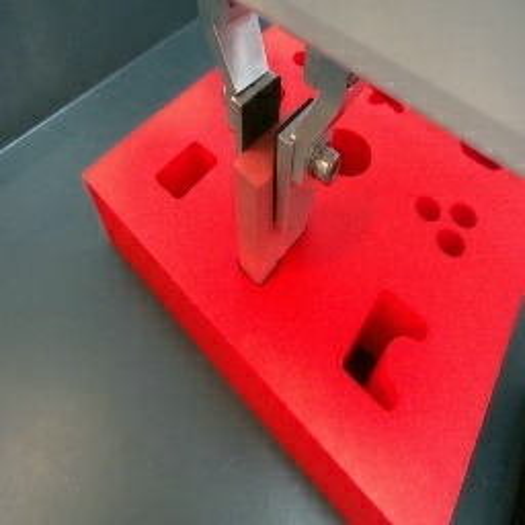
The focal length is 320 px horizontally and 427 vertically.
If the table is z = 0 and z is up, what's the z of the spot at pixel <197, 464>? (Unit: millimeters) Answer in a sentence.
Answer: Its height is 0 millimetres.
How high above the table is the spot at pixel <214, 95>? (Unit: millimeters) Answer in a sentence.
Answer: Its height is 49 millimetres.
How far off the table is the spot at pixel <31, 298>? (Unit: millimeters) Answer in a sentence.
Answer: It's 0 millimetres up.
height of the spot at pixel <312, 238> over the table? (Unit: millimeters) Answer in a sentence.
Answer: It's 48 millimetres up.
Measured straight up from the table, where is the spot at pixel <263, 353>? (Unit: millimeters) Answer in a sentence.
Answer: It's 48 millimetres up.
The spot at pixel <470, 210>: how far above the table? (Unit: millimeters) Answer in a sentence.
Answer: Its height is 48 millimetres.
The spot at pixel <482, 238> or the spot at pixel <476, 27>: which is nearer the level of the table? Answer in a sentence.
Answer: It's the spot at pixel <482, 238>.
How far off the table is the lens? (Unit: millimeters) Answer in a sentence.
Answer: It's 183 millimetres up.
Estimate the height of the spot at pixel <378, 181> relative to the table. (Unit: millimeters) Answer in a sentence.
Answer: Its height is 49 millimetres.
